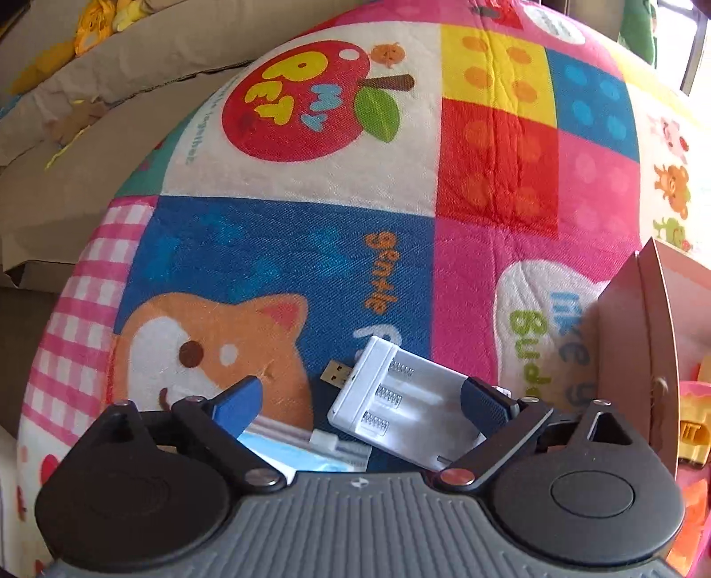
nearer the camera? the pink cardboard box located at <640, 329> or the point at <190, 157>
The pink cardboard box located at <640, 329>
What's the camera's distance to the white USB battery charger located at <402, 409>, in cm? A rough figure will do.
13 cm
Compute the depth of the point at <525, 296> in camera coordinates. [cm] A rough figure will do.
19 cm
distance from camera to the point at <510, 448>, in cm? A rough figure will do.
7 cm
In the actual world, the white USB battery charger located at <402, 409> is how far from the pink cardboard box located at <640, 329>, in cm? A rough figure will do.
13 cm
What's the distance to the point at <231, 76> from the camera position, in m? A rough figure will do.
0.70 m
